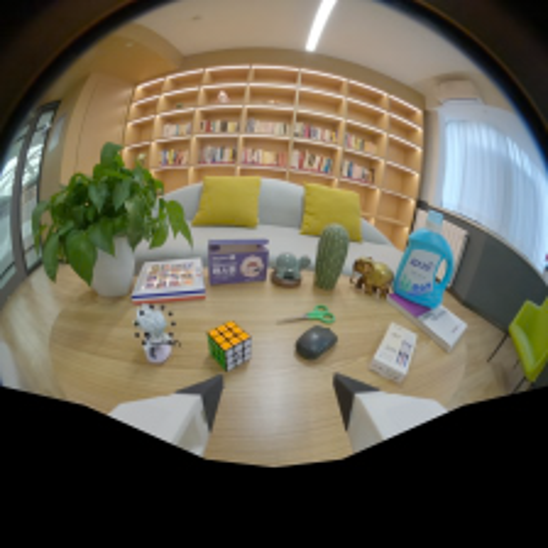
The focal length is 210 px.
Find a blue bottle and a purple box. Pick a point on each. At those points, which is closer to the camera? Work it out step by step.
Blue bottle: at (424, 270), depth ≈ 49.4 cm
Purple box: at (238, 262), depth ≈ 55.3 cm
Compare the depths: 49.4 < 55.3
Closer to the camera: blue bottle
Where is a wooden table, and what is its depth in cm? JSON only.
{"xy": [270, 422], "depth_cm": 24.6}
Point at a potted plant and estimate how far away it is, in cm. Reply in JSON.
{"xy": [103, 221], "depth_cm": 31.0}
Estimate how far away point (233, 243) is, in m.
0.532
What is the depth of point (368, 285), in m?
0.586
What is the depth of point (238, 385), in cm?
29.9
